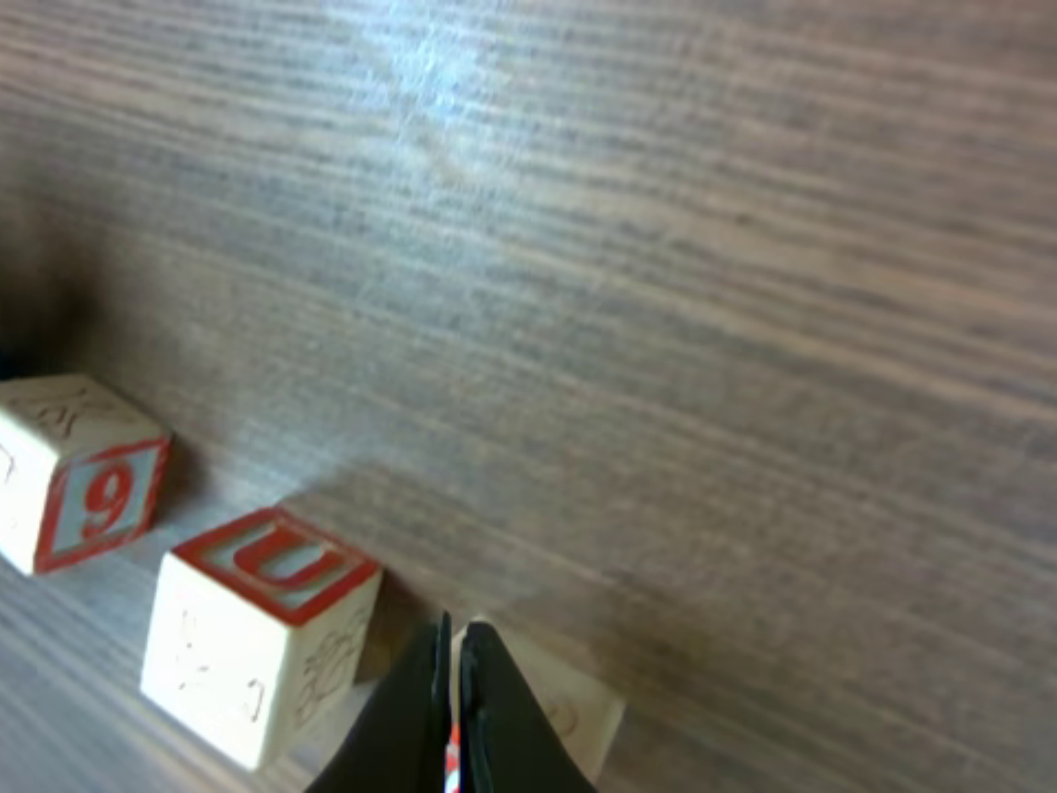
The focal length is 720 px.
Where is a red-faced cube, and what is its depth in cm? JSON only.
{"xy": [56, 448], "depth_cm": 13.7}
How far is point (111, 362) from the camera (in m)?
0.167
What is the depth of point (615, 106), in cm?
11.0
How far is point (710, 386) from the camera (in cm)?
11.0
